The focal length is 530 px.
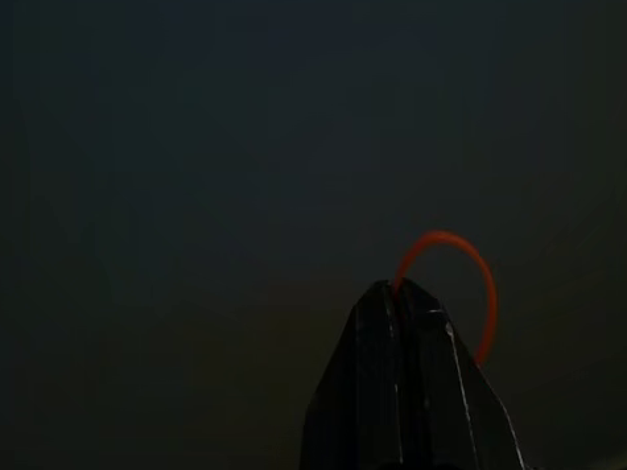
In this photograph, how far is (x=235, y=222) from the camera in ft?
1.093

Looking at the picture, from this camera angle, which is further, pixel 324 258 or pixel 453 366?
pixel 324 258

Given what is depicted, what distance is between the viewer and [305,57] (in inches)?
11.48

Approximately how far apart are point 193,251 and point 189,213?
2.7 centimetres

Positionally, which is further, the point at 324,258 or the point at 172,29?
the point at 324,258

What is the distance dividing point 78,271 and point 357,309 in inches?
10.91

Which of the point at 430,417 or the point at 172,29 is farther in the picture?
the point at 172,29

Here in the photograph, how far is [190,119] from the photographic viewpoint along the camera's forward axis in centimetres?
29.4

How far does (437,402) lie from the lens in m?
0.072

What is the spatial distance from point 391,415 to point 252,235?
0.274 metres

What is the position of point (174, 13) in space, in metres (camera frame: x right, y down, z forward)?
(-0.068, -0.109, 0.266)

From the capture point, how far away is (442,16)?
302mm

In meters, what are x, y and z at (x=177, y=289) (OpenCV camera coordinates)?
(-0.088, 0.036, 0.350)

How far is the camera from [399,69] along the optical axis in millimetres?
309

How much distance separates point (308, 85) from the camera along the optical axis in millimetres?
299

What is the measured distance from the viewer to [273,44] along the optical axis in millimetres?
284

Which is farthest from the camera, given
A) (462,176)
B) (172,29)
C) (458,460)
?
(462,176)

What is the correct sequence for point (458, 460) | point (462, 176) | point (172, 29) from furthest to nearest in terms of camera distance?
point (462, 176) > point (172, 29) > point (458, 460)

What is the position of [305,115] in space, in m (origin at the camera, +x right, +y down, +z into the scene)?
(-0.004, -0.069, 0.308)

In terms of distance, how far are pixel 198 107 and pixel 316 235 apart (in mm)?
112

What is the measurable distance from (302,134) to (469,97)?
11.0cm

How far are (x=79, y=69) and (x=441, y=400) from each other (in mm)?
260

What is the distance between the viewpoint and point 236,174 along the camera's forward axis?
1.039 feet
